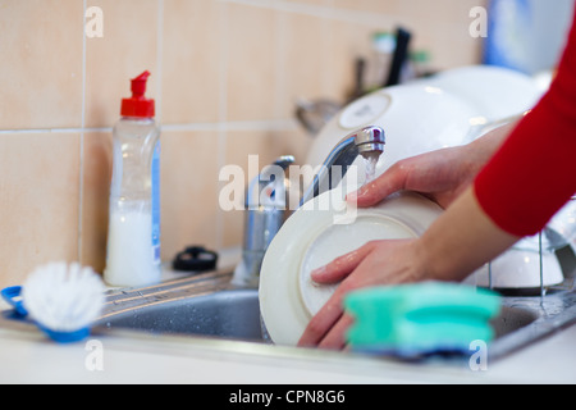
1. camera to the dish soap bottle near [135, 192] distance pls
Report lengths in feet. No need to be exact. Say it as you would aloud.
four feet
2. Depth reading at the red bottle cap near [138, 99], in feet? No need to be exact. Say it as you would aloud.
four feet
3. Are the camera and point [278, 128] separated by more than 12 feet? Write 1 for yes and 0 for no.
0
